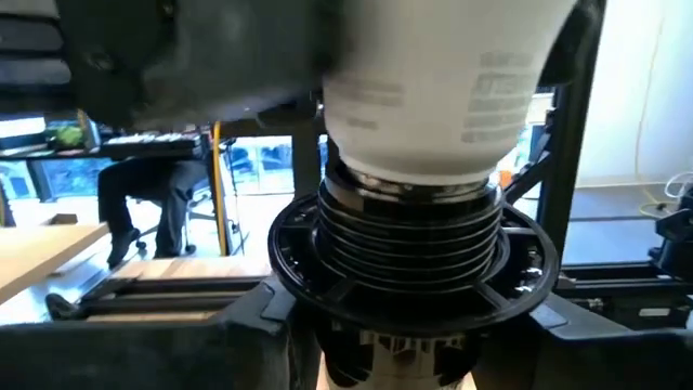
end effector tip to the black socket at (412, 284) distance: 4 centimeters
